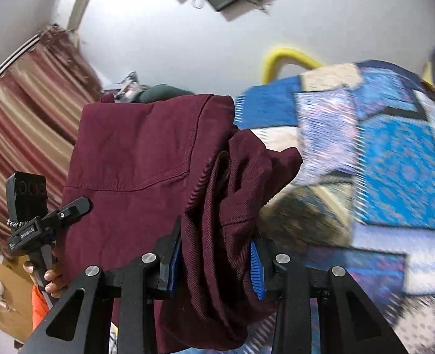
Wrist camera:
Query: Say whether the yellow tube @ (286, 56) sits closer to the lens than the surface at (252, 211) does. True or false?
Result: false
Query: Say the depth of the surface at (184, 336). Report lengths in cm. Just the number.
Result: 6.8
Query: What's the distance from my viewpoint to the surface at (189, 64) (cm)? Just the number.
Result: 127.5
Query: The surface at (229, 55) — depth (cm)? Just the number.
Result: 112.2
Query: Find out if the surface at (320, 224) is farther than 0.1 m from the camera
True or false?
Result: true
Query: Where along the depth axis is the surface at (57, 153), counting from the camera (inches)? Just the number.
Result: 47.6
